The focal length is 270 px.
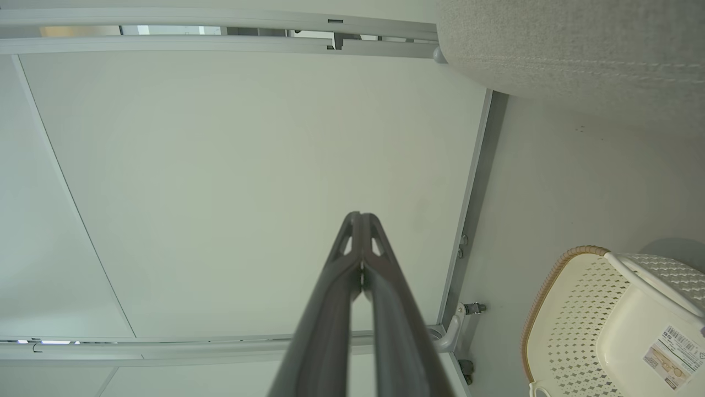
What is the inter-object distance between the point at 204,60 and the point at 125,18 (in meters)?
0.185

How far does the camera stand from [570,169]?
54.5 centimetres

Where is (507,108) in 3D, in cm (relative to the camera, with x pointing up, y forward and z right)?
(25.3, 74.8, 43.4)

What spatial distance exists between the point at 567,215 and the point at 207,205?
2.980ft

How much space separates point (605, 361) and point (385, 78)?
72.7cm

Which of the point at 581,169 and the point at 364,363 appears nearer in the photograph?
the point at 581,169

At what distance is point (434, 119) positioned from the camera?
2.389 ft

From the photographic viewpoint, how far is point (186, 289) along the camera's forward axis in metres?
0.920

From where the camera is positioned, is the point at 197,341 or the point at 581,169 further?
the point at 197,341

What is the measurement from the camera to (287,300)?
0.966m

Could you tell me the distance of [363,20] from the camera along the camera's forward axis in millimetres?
621

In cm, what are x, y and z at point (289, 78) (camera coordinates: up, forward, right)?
(30.1, 66.8, -15.5)

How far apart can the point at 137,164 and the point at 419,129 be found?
0.779 m

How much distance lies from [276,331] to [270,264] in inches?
12.45

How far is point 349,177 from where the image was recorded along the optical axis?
0.786 metres

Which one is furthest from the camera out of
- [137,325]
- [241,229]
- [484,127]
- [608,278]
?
[137,325]

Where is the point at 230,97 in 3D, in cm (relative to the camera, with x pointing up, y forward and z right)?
(25.7, 67.7, -30.8)

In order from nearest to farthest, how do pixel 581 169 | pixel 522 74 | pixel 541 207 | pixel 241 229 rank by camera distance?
pixel 522 74, pixel 581 169, pixel 541 207, pixel 241 229

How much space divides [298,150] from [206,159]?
25.2 cm

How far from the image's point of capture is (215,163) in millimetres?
743

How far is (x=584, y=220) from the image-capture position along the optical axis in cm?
51.4

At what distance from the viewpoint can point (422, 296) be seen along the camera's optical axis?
99.5 centimetres

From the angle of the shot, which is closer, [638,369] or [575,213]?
[638,369]
